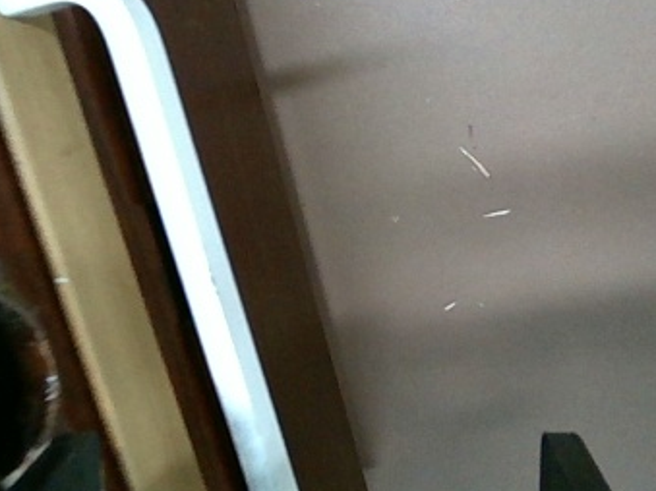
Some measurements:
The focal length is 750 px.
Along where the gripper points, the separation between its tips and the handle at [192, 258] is 1.9 centimeters.
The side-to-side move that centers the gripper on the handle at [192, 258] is 3.2 centimeters left.
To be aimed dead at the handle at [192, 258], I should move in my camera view up.
